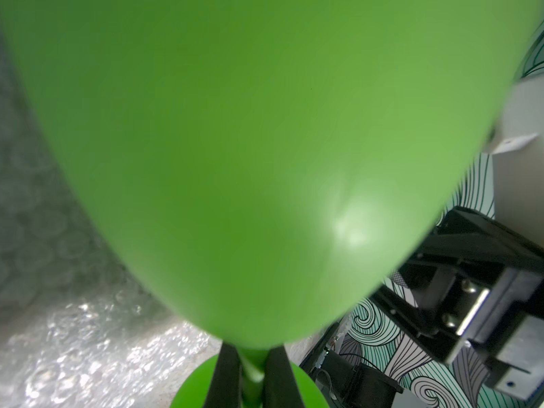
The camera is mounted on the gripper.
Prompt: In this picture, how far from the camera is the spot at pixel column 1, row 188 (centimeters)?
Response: Roughly 5.4 centimeters.

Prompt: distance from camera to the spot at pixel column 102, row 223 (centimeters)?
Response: Roughly 6.9 centimeters.

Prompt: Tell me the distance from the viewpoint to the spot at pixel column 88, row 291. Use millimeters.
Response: Roughly 81 millimeters.

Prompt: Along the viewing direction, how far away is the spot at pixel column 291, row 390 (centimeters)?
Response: Roughly 6.3 centimeters.

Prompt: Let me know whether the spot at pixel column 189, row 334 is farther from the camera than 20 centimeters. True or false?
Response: False.

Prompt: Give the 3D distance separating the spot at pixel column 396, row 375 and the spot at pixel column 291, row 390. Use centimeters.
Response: Roughly 81.8 centimeters.

